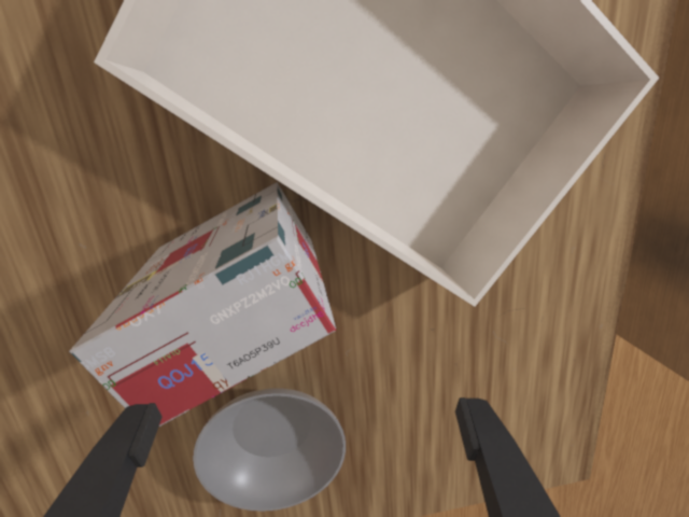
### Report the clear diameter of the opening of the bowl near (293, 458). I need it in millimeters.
97

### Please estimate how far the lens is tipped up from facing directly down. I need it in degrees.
22

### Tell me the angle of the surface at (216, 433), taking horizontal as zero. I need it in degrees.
45

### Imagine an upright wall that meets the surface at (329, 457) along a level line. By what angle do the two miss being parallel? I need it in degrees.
32

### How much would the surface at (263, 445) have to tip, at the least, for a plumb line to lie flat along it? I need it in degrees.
90

